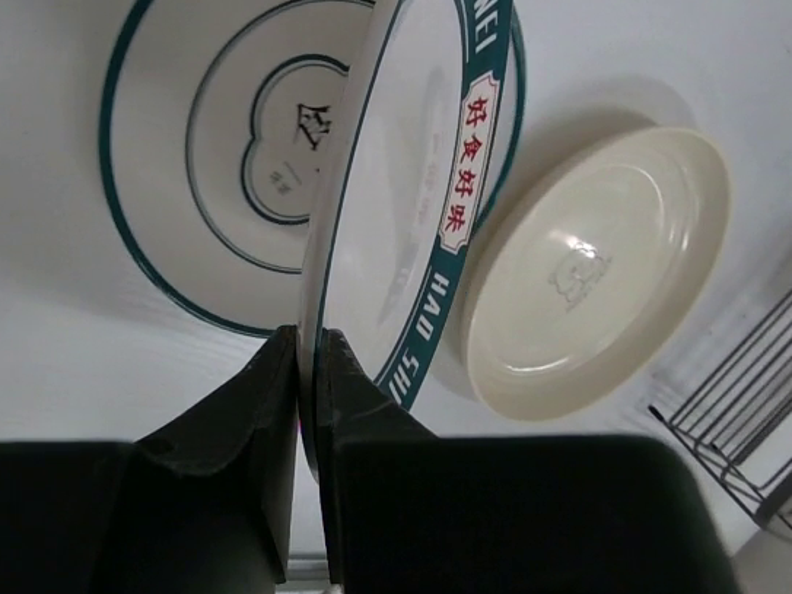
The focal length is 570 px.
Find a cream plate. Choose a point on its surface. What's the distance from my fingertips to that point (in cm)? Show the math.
Where the fingertips would meet: at (307, 339), depth ≈ 14.9 cm
Cream plate: at (603, 257), depth ≈ 35.0 cm
Forward = object depth - fingertip depth = 35.0 - 14.9 = 20.1 cm
Right of the fingertips ≈ 17.4 cm
Down from the fingertips ≈ -2.8 cm
Straight-line distance = sqrt(forward^2 + right^2 + down^2) = sqrt(20.1^2 + 17.4^2 + (-2.8)^2) = 26.7 cm
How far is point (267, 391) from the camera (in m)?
0.097
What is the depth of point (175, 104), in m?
0.205
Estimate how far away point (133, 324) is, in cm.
24.3
